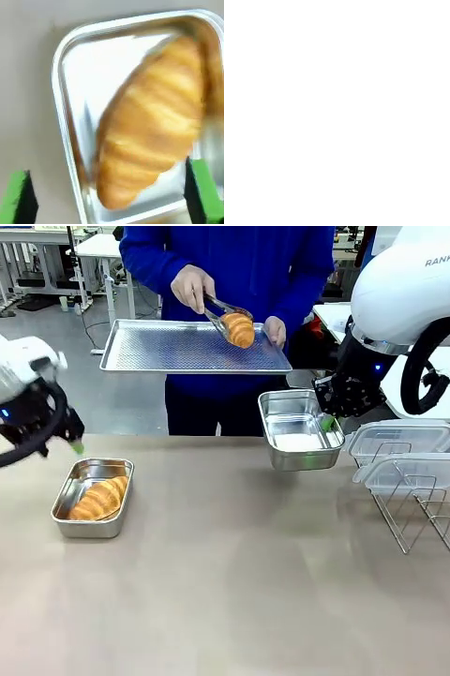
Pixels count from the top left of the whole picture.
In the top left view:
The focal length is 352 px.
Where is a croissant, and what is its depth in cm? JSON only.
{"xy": [153, 116], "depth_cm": 25.0}
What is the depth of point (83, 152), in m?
0.287
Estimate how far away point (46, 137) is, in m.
0.280
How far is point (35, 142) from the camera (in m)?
0.278
